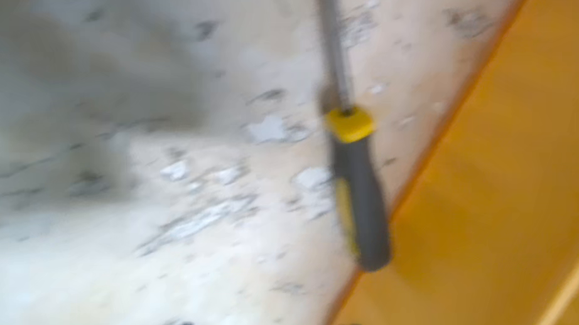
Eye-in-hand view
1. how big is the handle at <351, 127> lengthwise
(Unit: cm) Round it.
6
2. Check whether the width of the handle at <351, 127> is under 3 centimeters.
yep
